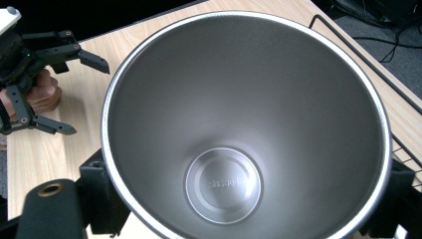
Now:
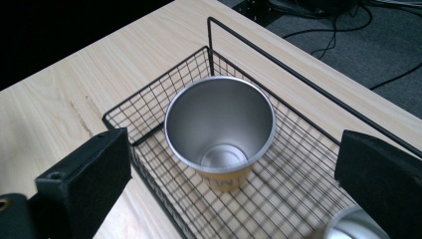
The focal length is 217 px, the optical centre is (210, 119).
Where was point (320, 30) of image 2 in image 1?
[380, 40]
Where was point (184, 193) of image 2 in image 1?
hidden
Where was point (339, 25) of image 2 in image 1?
[403, 39]
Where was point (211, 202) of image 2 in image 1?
hidden
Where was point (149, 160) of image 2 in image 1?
hidden
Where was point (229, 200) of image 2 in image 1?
hidden
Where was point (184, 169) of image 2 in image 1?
hidden
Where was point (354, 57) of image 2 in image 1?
[409, 77]
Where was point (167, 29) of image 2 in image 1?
[251, 11]
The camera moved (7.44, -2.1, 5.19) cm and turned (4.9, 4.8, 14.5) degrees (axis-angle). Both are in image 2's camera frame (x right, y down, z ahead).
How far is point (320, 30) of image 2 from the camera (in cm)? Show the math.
Match in image 1: (380, 40)
Lens distortion: small
Without the rotation = (380, 40) rotated by (-4.9, -4.8, -14.5) degrees = (327, 30)
Shift in x = 327 - 320 = 7 px, too small to triangulate
Estimated depth ≈ 136.0 cm
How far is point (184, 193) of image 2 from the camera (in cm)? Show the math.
Match in image 1: hidden, so can't triangulate
Estimated depth ≈ 25.0 cm
